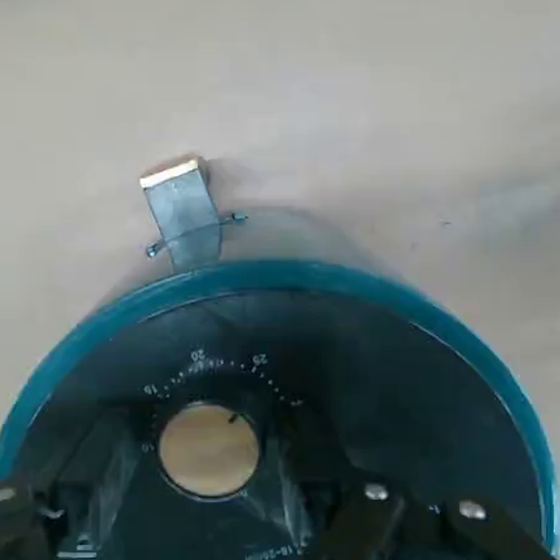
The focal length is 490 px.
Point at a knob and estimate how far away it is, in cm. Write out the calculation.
Pixel: (208, 444)
Opposite edges: (164, 428), (253, 472)
Size in pixels = √((253 − 164)² + (472 − 428)²) = 99 px
Real size ≈ 3.0 cm
Depth = focal length × real size ÷ size in pixels = 490 × 3.0 ÷ 99 = 14.8 cm
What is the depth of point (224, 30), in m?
0.391
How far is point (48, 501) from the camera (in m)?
0.099
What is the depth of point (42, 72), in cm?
39.9
